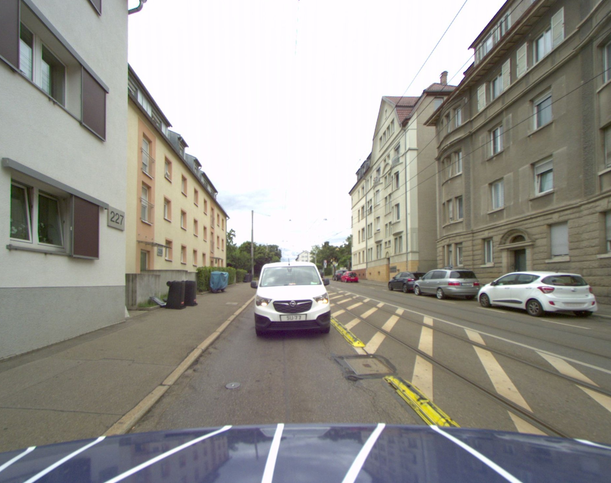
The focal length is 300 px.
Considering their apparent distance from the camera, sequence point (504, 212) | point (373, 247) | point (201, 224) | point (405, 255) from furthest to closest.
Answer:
point (373, 247) → point (405, 255) → point (201, 224) → point (504, 212)

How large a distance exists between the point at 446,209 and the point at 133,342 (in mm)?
22390

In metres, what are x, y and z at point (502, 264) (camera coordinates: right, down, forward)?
(10.98, 1.43, 17.82)

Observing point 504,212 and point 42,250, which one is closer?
point 42,250

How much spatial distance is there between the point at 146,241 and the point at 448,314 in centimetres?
1463

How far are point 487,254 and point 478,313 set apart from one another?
10.1 m

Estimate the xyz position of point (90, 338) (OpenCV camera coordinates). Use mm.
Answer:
(-4813, 2157, 6074)

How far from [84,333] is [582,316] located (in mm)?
14309

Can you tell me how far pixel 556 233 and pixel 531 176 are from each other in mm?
3226

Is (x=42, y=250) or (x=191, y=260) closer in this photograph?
(x=42, y=250)

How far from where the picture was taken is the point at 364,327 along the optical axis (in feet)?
27.0

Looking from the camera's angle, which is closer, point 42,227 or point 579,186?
point 42,227

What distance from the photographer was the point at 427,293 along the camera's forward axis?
1892 cm

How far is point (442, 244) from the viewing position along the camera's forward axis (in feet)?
77.5

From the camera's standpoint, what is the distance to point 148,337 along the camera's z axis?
657cm

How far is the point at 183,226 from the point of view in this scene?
22378 millimetres

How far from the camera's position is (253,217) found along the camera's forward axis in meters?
47.0

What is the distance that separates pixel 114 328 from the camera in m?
7.07

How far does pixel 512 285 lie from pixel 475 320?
3.08 m

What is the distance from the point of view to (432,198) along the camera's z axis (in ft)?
97.2

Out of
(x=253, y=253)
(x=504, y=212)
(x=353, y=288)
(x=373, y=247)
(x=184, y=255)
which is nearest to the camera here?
(x=504, y=212)

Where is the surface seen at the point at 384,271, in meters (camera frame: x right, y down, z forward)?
(8.93, 3.57, 35.14)

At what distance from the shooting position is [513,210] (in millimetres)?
17299
